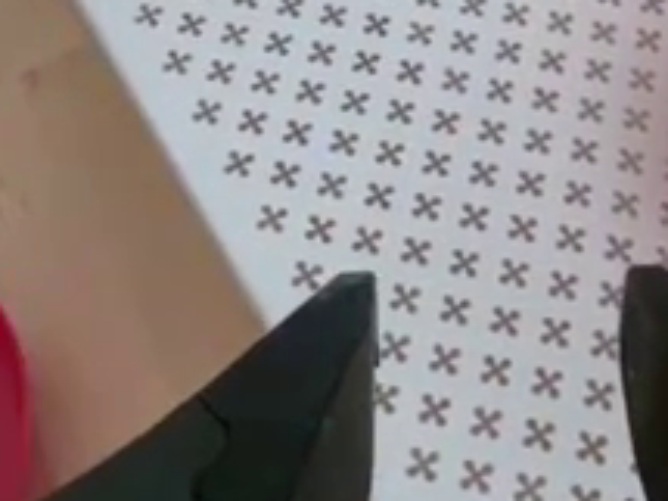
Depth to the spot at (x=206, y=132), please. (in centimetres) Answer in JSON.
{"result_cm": 24.1}
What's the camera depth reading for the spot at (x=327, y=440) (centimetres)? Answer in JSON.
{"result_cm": 7.4}
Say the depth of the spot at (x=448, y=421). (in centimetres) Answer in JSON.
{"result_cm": 21.7}
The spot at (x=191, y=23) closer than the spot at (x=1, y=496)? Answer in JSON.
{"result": true}
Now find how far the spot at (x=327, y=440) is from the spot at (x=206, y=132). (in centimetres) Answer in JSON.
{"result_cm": 17.5}
